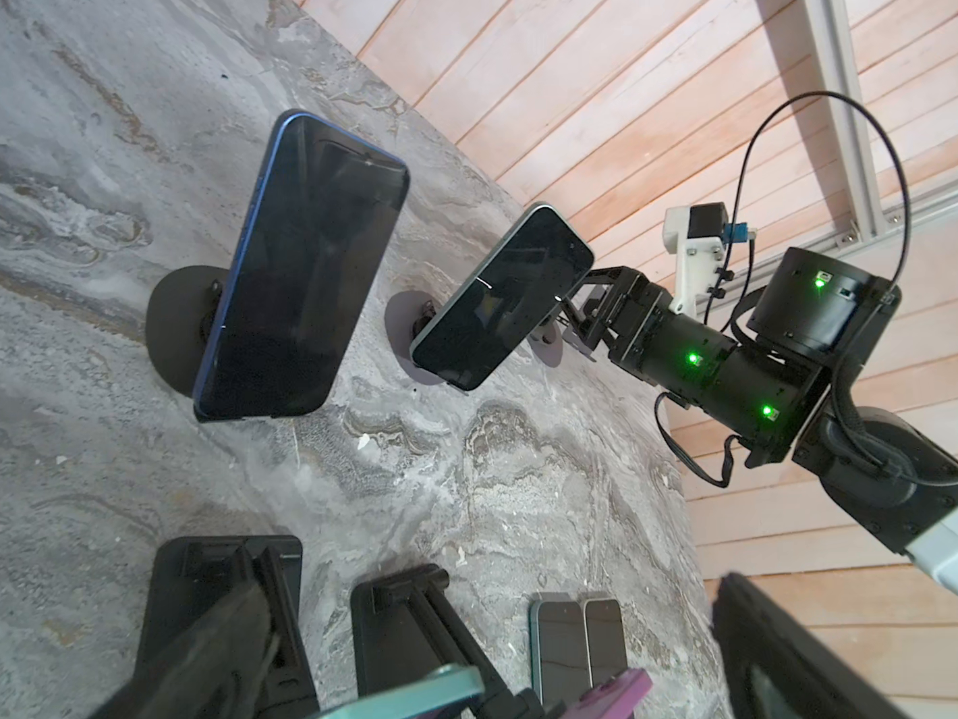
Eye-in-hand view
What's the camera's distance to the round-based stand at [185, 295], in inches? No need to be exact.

10 in.

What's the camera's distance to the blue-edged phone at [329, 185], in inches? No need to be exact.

8 in.

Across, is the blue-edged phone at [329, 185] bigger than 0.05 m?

Yes.

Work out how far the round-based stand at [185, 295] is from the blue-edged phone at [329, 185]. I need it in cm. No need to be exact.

12 cm.

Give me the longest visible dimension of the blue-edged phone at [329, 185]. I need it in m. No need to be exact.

0.14 m.

